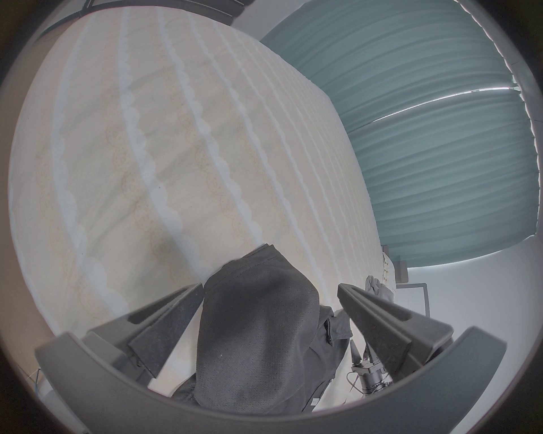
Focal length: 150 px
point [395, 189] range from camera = 116.8 centimetres.
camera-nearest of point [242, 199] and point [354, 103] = Point [242, 199].
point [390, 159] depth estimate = 108.9 centimetres.
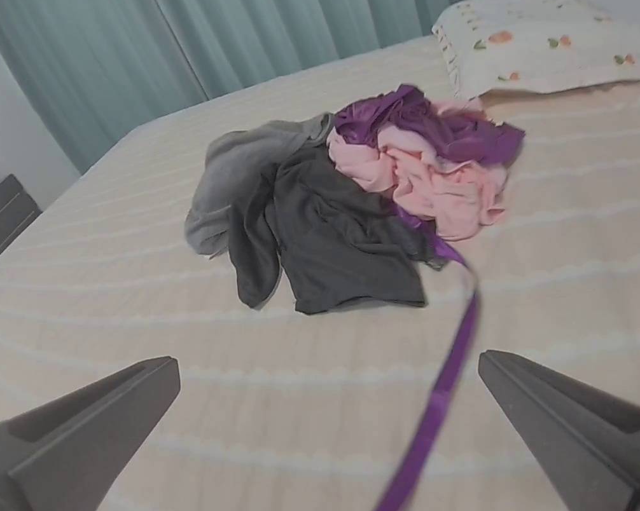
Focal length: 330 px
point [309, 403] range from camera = 29.3 centimetres.
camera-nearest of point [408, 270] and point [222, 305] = Point [408, 270].
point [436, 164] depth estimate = 35.8 centimetres.
